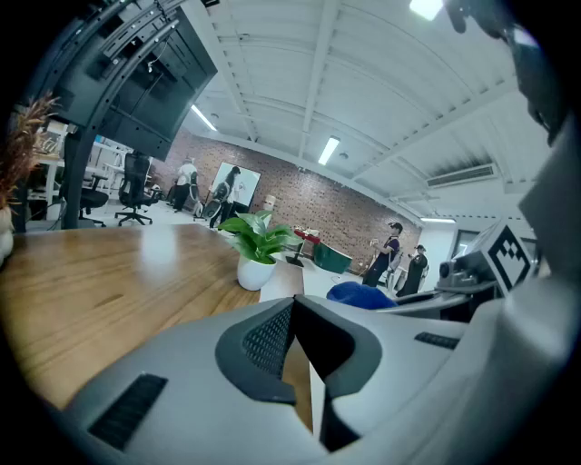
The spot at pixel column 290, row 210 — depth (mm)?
3755 millimetres.

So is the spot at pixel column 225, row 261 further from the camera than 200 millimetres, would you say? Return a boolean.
True

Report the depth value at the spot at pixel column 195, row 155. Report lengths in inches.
132.0 inches.

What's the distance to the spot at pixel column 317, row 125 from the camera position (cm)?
238.6 centimetres.

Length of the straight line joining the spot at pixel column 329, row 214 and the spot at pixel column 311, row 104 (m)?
2.728 metres.

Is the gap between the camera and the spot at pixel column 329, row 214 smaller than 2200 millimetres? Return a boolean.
False

